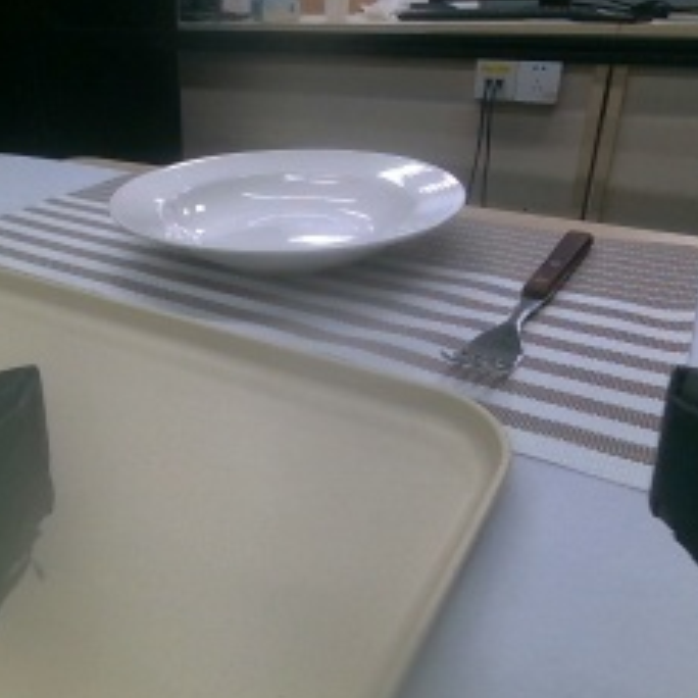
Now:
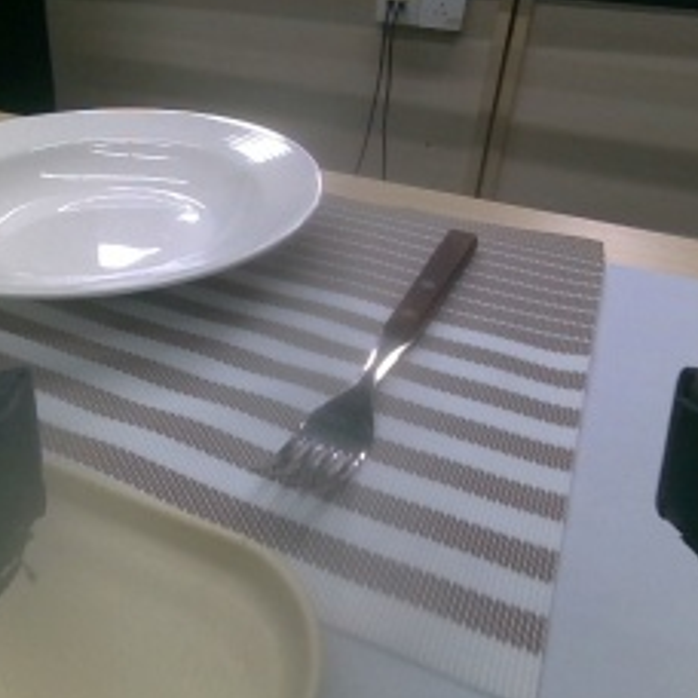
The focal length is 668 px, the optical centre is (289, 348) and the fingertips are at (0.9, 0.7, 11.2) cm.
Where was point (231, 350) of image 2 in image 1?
[400, 305]
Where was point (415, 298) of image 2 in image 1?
[545, 271]
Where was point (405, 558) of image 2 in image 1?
[558, 418]
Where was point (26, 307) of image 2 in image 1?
[239, 279]
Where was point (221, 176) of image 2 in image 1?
[381, 195]
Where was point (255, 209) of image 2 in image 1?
[407, 216]
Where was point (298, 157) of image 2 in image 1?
[444, 182]
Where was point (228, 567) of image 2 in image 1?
[430, 412]
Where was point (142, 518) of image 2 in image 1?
[364, 383]
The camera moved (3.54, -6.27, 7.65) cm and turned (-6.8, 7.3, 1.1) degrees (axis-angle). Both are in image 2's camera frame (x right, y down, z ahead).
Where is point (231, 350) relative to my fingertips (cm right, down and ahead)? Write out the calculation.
In image 1: (400, 305)
Lens distortion: small
With the camera's turn undone = (400, 305) rotated by (6.8, -7.3, -1.1) degrees = (313, 224)
Parallax in y = 224 - 350 = -126 px
Pixels from centre = 224 - 348 = -124 px
Depth = (focal length * move down - pixels from centre * move ahead) / parallax = (668 * (-6.27) - (-124) * 7.65) / (-126) = (-4188.36 - (-948.6)) / (-126) = -3239.76 / (-126) = 25.7 cm
Right of the camera = (x - centre x) * depth / focal length = (231 - 289) * 25.7 / 668 = -2.2 cm
Down from the camera = (y - centre y) * depth / focal length = (350 - 348) * 25.7 / 668 = 0.1 cm
From the fingertips = (right, down, depth) - fingertips = (-2.2, 0.1, 25.7) - (0.9, 0.7, 11.2) = (-3.1, -0.6, 14.5) cm
Between the fingers? no
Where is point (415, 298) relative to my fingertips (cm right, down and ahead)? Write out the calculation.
In image 1: (545, 271)
Lens distortion: small
With the camera's turn undone = (545, 271) rotated by (6.8, -7.3, -1.1) degrees = (453, 190)
Parallax in y = 190 - 298 = -108 px
Pixels from centre = 190 - 348 = -158 px
Depth = (focal length * move down - pixels from centre * move ahead) / parallax = (668 * (-6.27) - (-158) * 7.65) / (-108) = (-4188.36 - (-1208.7)) / (-108) = -2979.66 / (-108) = 27.6 cm
Right of the camera = (x - centre x) * depth / focal length = (415 - 289) * 27.6 / 668 = 5.2 cm
Down from the camera = (y - centre y) * depth / focal length = (298 - 348) * 27.6 / 668 = -2.1 cm
From the fingertips = (right, down, depth) - fingertips = (5.2, -2.1, 27.6) - (0.9, 0.7, 11.2) = (4.3, -2.8, 16.4) cm
Between the fingers? no
